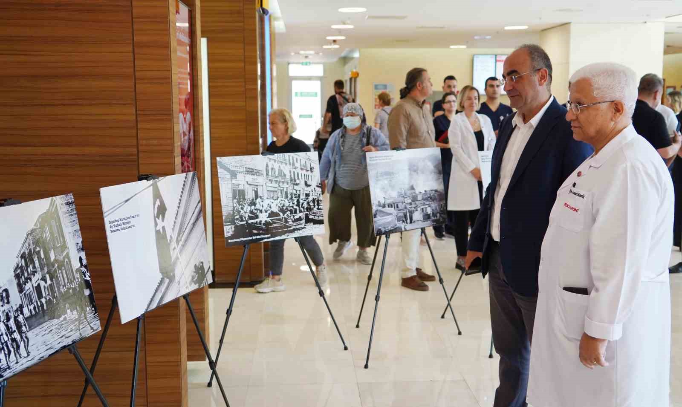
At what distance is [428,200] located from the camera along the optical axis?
15.5ft

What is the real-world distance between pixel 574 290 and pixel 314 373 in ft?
7.18

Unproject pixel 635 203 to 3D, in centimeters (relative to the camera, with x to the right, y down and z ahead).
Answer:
(93, 0, 197)

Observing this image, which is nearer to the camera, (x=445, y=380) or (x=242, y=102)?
(x=445, y=380)

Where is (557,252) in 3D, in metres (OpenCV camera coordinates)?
(0.77, 0.17, 2.21)

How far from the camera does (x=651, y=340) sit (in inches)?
82.1

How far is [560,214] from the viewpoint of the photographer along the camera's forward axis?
221cm

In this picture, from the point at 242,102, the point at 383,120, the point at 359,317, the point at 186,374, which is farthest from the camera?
the point at 383,120

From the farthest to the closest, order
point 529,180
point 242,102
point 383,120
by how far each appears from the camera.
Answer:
point 383,120 > point 242,102 > point 529,180

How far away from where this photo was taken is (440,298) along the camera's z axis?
5.55m

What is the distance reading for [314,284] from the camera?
6.13 metres

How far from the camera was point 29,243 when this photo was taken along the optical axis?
2115mm

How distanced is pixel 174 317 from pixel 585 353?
1.91 meters

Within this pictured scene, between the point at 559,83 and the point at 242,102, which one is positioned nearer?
the point at 242,102

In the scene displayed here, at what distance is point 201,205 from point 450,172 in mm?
4107

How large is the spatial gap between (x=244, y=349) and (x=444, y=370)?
1.39 meters

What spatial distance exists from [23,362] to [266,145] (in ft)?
15.3

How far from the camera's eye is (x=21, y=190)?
289cm

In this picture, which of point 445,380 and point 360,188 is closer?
point 445,380

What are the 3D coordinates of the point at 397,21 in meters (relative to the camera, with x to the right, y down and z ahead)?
(1.11, -3.60, 12.31)

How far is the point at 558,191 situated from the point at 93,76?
2.10 metres

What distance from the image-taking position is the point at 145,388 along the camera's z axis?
308cm

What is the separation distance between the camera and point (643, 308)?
6.71 feet
